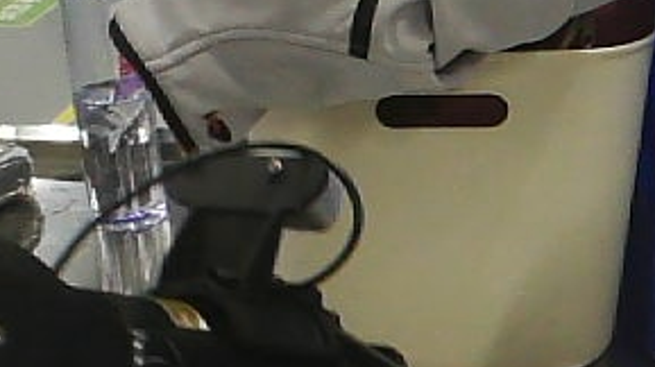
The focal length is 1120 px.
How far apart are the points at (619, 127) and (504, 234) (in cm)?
9.6
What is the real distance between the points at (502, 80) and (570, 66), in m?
0.040
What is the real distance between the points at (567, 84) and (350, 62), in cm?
15.1
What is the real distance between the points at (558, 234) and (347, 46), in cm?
20.6
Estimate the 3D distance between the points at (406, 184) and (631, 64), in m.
0.150
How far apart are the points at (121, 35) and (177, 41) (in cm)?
3.2
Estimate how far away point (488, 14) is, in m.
0.543
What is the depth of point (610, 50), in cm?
65.3
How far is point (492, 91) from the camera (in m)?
0.642
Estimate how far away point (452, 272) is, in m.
0.696
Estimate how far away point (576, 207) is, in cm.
67.6
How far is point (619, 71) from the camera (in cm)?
64.3
